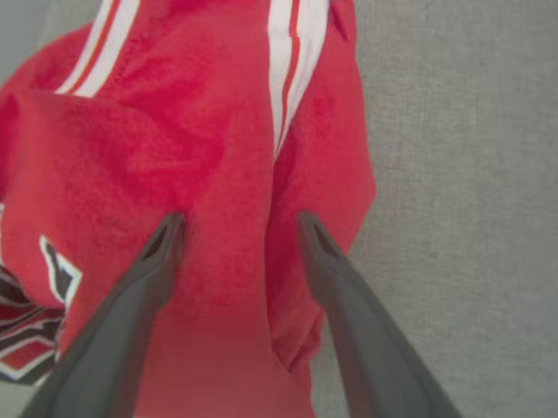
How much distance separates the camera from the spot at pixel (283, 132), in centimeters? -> roughly 12.5 centimeters
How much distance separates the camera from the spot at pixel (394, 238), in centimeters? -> roughly 14.8 centimeters
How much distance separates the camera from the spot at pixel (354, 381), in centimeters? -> roughly 6.5 centimeters
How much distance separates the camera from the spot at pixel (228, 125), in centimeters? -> roughly 11.0 centimeters
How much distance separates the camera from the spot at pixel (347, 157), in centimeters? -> roughly 13.2 centimeters
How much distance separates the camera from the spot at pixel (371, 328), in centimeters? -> roughly 6.7 centimeters
